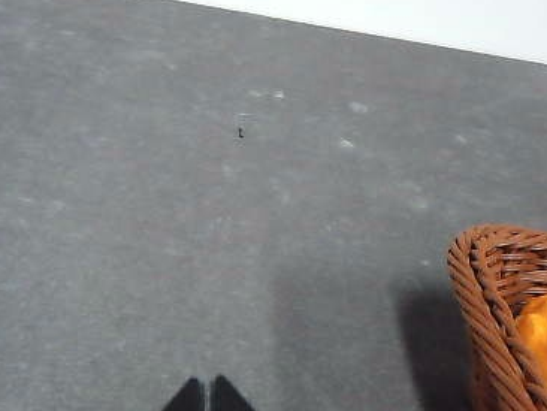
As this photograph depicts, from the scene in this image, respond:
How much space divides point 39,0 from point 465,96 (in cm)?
41.2

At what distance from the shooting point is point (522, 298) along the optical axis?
0.313 m

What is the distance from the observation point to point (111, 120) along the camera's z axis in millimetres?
467

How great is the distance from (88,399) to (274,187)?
20.8cm

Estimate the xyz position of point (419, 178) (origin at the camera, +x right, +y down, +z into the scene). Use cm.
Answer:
(10.1, -1.9, 48.6)

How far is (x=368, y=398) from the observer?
0.974 feet

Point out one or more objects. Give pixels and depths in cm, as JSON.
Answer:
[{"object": "basket", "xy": [511, 381], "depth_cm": 22.6}]

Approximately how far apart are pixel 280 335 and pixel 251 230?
8.5cm

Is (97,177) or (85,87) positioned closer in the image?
(97,177)

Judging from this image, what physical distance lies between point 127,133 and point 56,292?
0.170 metres

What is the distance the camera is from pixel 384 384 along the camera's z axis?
0.306m

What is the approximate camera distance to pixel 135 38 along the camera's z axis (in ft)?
2.008

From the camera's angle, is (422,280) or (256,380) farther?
(422,280)

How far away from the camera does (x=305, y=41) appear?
2.296ft

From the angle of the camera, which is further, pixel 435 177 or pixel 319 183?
pixel 435 177

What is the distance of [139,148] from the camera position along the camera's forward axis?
0.442m

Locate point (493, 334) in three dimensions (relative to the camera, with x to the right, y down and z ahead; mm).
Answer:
(77, 45, 244)

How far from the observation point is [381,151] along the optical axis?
1.674 feet
